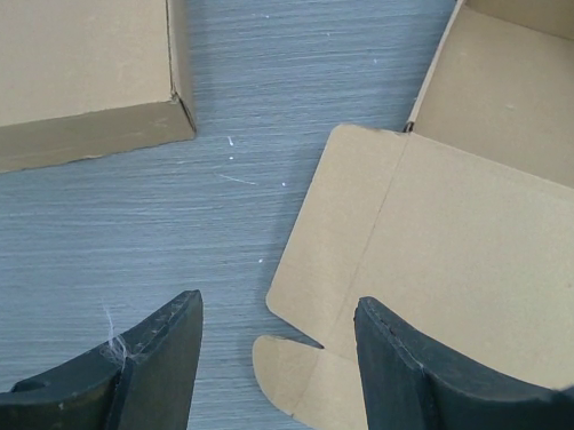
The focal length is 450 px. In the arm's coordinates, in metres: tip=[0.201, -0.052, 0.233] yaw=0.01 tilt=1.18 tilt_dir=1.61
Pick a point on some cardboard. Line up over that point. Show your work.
Cardboard: at (49, 66)
Spot straight below the gripper: (292, 348)
Offset right in the image ≈ -0.206 m
Offset up in the image ≈ 0.228 m
Image right, in the arm's axes = (cos(yaw), sin(yaw)) = (cos(0.01), sin(0.01)) = (1.000, 0.010)
Image up, in the arm's axes = (-sin(yaw), cos(yaw)) = (-0.010, 1.000)
Move = offset right × image right + offset up × image up = -0.206 × (1.000, 0.010) + 0.228 × (-0.010, 1.000) = (-0.208, 0.226) m
Goal = tip + move = (0.201, -0.052) + (-0.208, 0.226) = (-0.007, 0.174) m
Length of the move = √((-0.208)² + 0.226²) = 0.307 m
Already lined up (within 0.02 m)? 0.307 ≥ 0.02, so no
